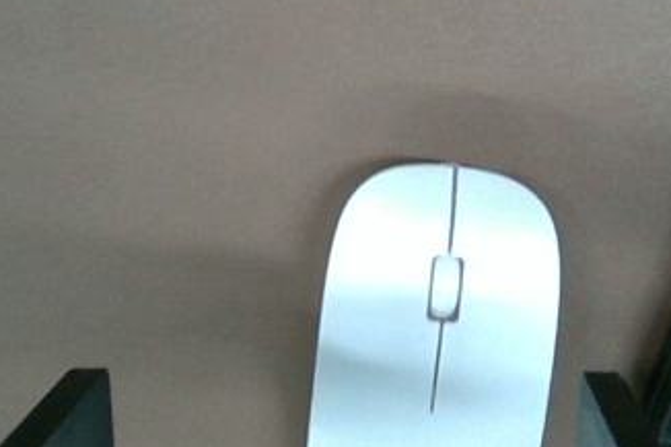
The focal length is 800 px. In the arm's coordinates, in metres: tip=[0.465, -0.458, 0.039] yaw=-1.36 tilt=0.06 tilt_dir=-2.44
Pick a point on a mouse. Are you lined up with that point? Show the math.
Mouse: at (437, 334)
Spot straight below the gripper: (348, 376)
Error right in the picture ≈ 0.021 m
Error up in the picture ≈ 0.010 m
Picture right, in the arm's axes = (cos(yaw), sin(yaw)) = (cos(-1.36), sin(-1.36)) = (0.209, -0.978)
Picture up, in the arm's axes = (-sin(yaw), cos(yaw)) = (0.978, 0.209)
Move = error right * picture right + error up * picture up = 0.021 * (0.209, -0.978) + 0.010 * (0.978, 0.209) = (0.014, -0.018) m
Goal = tip + move = (0.465, -0.458) + (0.014, -0.018) = (0.479, -0.476) m
Length of the move = sqrt(0.014^2 + (-0.018)^2) = 0.023 m
Lined up (within 0.02 m)? 0.023 >= 0.02, so no
